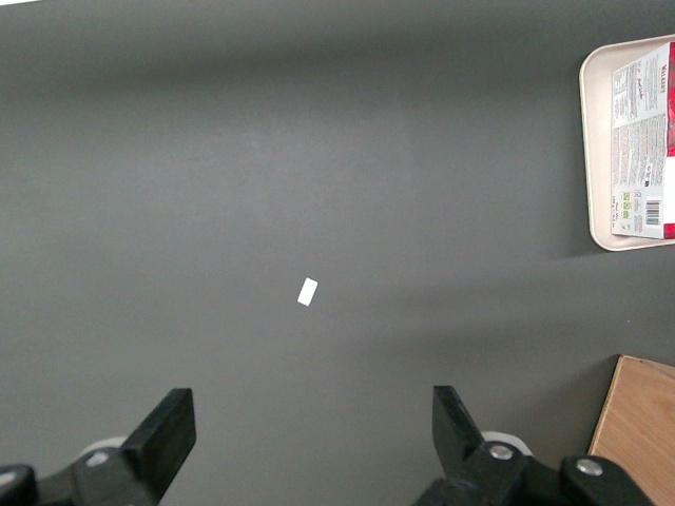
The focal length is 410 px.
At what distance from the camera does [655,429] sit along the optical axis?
1.622 ft

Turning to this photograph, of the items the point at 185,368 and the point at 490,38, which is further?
the point at 185,368

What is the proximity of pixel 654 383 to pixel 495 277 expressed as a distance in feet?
0.744

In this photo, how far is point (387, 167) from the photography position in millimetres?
553

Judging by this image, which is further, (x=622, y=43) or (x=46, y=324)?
(x=46, y=324)

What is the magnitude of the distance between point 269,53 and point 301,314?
0.357 meters

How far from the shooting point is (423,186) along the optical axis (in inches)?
21.80

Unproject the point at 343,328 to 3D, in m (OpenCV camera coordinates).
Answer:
(0.004, 0.099, 0.583)

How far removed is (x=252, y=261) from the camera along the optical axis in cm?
57.6

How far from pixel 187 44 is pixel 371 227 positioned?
347 mm

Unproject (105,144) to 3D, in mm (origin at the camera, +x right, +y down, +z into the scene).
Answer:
(-324, -157, 562)

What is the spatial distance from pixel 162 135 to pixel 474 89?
42.4 centimetres

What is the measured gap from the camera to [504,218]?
1.819ft

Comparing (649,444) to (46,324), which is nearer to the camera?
(649,444)

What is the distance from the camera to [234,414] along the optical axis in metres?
0.607

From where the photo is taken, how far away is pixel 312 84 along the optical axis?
544 millimetres

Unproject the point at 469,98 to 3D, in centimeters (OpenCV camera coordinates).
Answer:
(17.1, -21.1, 53.8)

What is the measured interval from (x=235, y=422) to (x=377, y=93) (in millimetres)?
512

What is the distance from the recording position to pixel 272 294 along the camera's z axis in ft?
1.901

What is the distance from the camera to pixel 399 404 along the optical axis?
0.596 m

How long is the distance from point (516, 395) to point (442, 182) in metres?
0.323
